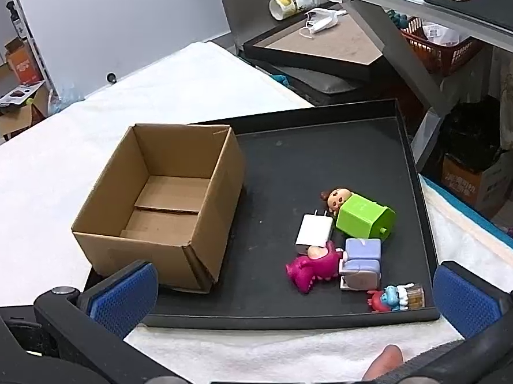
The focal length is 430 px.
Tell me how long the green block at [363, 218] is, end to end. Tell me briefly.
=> About 65 mm, I think.
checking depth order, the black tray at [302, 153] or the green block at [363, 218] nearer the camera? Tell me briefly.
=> Going with the green block.
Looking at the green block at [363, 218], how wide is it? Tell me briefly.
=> I'd put it at 45 mm.
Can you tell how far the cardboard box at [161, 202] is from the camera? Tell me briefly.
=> 595 mm or so.
